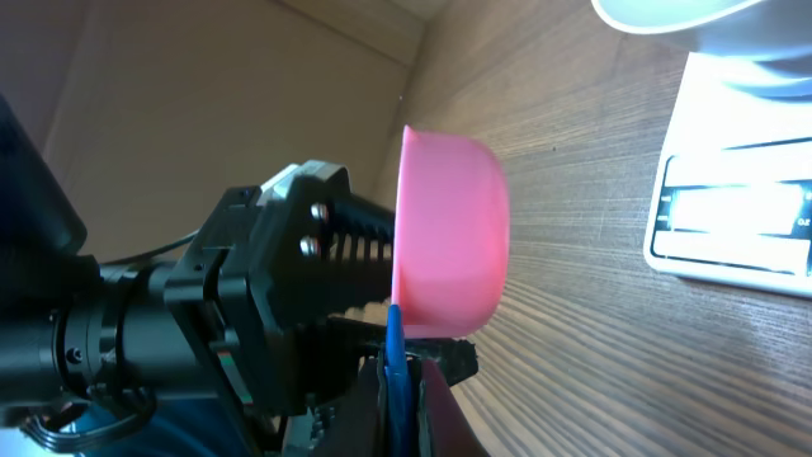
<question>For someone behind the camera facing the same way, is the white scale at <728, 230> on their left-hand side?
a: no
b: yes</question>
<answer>a: no</answer>
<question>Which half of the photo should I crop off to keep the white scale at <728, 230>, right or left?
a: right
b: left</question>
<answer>b: left</answer>
